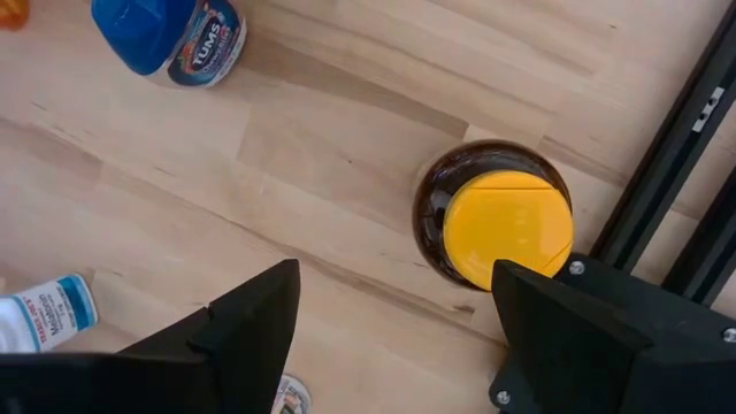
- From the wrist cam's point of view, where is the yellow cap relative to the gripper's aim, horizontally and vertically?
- right: 4.3 cm, up: 0.4 cm
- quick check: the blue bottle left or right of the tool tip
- left
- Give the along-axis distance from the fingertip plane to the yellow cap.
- 3.4 cm
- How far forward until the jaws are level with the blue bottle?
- 13.1 cm
